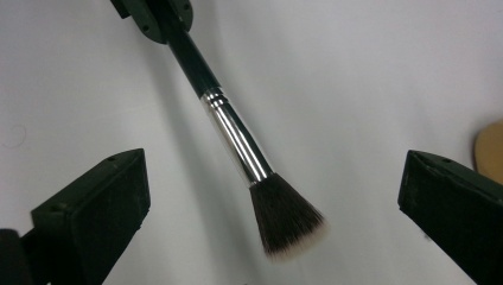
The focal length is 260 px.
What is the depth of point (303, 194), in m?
0.163
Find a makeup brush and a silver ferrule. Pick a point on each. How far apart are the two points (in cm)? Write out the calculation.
Makeup brush: at (292, 225), depth ≈ 9.3 cm
Silver ferrule: at (255, 170), depth ≈ 10.3 cm
Difference in the image plane ≈ 2.3 cm
Depth difference = 10.3 - 9.3 = 1.0 cm
Distance = sqrt(difference in the image plane^2 + depth difference^2) = sqrt(2.3^2 + 1.0^2) = 2.5 cm
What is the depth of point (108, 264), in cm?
6.5
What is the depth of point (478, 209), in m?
0.063
